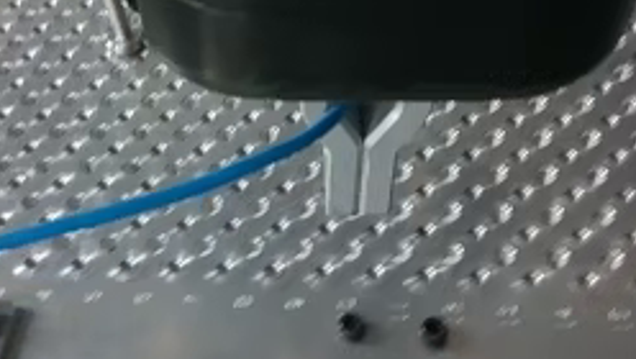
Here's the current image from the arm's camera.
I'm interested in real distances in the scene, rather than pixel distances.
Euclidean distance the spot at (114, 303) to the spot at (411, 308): 11.5 centimetres
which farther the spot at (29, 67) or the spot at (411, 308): the spot at (29, 67)
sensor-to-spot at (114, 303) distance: 30.6 centimetres
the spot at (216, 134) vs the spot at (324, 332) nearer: the spot at (324, 332)
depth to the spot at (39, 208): 33.6 centimetres
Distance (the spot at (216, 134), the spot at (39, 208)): 8.4 centimetres
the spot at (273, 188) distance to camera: 33.6 centimetres
